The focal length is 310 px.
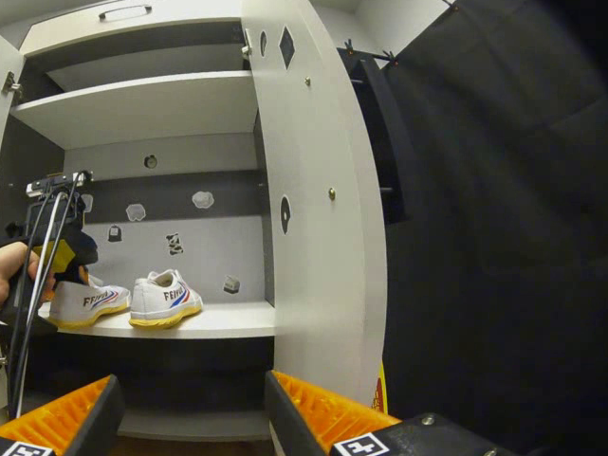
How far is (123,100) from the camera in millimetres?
452

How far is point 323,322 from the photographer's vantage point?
0.210m

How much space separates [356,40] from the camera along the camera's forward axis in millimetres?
1709

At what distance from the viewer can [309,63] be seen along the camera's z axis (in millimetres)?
199

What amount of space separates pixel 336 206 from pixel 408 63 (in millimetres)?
1250

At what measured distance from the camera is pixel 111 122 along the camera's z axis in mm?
516

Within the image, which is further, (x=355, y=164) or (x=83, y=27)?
(x=83, y=27)

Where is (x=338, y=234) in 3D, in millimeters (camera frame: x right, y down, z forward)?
(22, 5, 191)

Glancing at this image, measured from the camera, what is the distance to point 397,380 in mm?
834

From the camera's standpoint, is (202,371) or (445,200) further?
(445,200)

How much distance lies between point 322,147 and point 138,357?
63.8 centimetres

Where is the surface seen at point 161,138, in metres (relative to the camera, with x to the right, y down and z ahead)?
(-0.330, -0.254, 0.649)

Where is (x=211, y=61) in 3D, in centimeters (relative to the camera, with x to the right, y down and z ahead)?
(-17.9, -46.1, 60.7)

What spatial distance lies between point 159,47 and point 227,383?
84.4cm

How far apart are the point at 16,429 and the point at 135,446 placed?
553 millimetres

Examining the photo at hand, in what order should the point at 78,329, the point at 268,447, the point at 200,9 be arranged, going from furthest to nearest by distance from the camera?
the point at 200,9 > the point at 268,447 > the point at 78,329

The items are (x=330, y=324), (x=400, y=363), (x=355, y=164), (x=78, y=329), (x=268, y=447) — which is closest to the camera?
(x=355, y=164)

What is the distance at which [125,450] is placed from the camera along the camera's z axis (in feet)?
1.148

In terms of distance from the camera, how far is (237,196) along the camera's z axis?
26.55 inches

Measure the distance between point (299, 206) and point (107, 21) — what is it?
2.052 ft

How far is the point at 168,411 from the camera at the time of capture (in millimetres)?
388

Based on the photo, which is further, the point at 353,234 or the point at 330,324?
the point at 330,324

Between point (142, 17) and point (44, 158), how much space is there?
0.437 m
